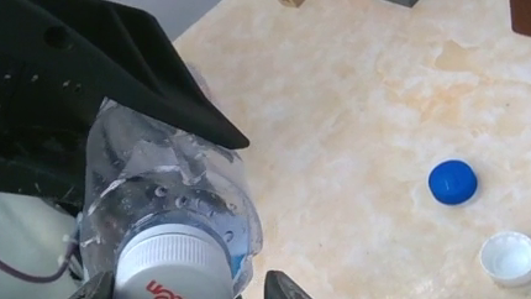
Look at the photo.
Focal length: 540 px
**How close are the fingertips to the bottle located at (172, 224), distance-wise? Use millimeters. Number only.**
18

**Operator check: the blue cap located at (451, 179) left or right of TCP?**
right

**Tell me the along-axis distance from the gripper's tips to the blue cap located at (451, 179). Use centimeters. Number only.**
16.8

